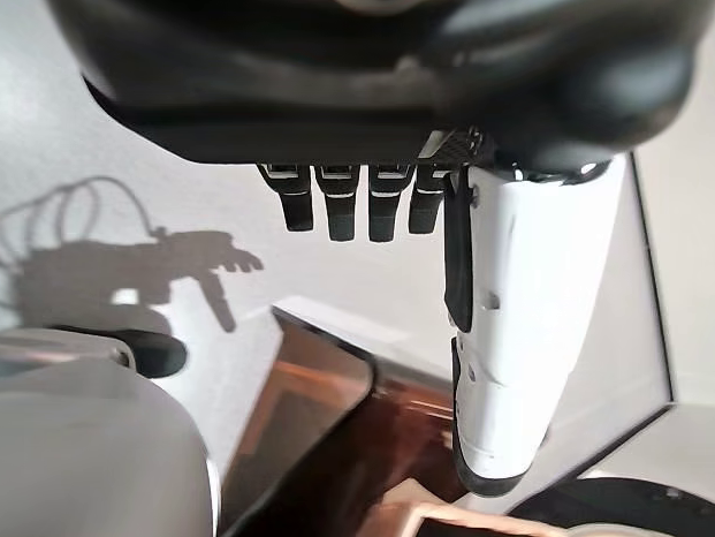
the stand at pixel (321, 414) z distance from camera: 65.7cm
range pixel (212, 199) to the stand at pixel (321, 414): 40.5cm
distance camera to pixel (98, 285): 51.6cm
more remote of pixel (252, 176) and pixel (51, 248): Pixel (252, 176)
